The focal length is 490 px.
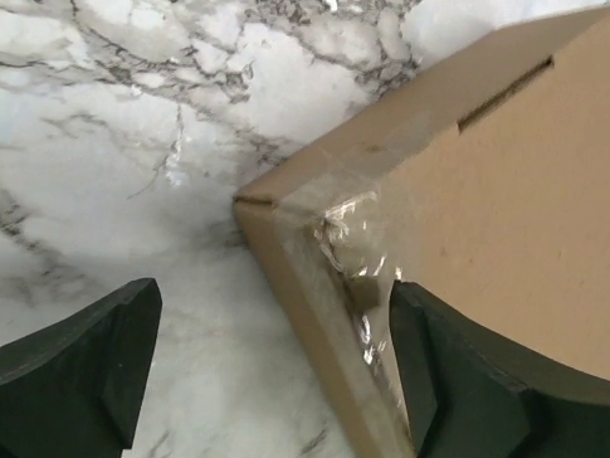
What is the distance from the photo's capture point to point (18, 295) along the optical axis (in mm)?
154

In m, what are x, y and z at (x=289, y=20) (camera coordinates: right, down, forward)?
(-0.006, -0.082, 0.195)

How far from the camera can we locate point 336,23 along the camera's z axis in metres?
0.207

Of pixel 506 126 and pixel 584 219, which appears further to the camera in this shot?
pixel 584 219

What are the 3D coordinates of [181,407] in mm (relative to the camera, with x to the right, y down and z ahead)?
(-48, 69, 190)

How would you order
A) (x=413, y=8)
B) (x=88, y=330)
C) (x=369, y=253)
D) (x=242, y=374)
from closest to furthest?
(x=88, y=330) < (x=369, y=253) < (x=242, y=374) < (x=413, y=8)

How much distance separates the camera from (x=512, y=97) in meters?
0.179

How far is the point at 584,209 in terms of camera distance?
8.45 inches

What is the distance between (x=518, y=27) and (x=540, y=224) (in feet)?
0.364

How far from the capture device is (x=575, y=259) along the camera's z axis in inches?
8.50

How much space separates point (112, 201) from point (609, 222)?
0.707 feet

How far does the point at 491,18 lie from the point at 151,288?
0.226 metres

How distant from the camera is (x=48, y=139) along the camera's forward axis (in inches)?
6.01

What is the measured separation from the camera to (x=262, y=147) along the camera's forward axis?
7.70 inches

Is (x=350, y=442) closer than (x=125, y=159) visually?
No

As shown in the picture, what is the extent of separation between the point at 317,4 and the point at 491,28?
113 millimetres

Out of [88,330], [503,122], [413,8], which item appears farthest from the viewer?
[413,8]

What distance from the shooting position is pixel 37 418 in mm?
78

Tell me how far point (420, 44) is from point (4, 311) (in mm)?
206

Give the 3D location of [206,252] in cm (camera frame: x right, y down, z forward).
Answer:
(-3.8, 0.9, 18.8)

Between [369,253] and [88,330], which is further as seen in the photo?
[369,253]

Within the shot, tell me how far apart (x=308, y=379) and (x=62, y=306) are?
0.112 m

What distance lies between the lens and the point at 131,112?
0.544 feet
